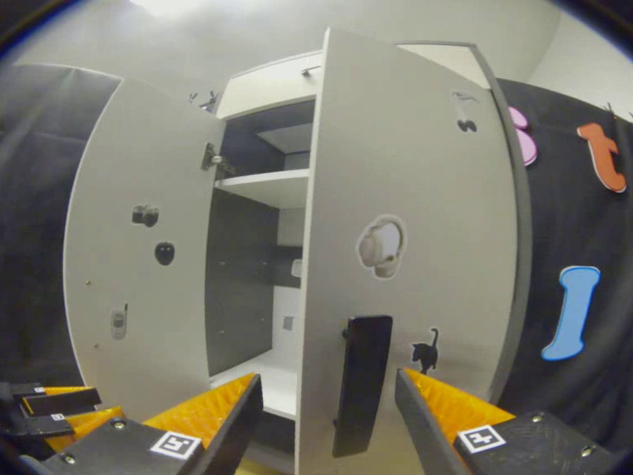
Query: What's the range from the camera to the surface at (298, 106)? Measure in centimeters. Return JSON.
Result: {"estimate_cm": 41.3}
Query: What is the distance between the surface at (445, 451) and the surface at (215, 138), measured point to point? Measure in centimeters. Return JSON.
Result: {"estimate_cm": 53.9}
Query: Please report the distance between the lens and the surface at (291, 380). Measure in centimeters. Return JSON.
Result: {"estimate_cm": 49.6}
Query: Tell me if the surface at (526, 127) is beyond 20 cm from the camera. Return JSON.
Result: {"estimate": true}
